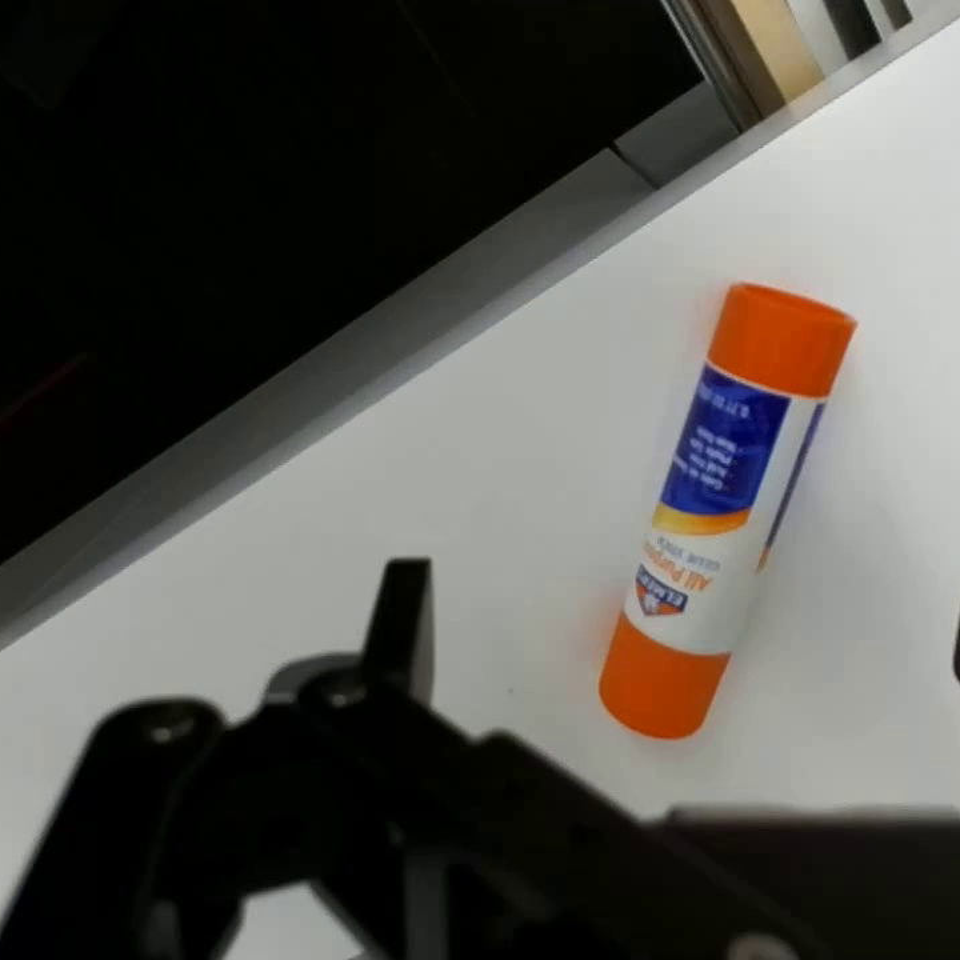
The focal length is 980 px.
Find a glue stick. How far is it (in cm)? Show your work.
Pixel: (723, 519)
Opposite edges: (646, 736), (795, 295)
Size in pixels = √((795 - 646)² + (736 - 295)²) = 465 px
Actual size ≈ 10.1 cm
Distance = focal length × actual size / size in pixels = 980 × 10.1 / 465 = 21.3 cm
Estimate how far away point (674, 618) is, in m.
0.208
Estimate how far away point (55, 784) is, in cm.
26.5
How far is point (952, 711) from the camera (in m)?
0.237
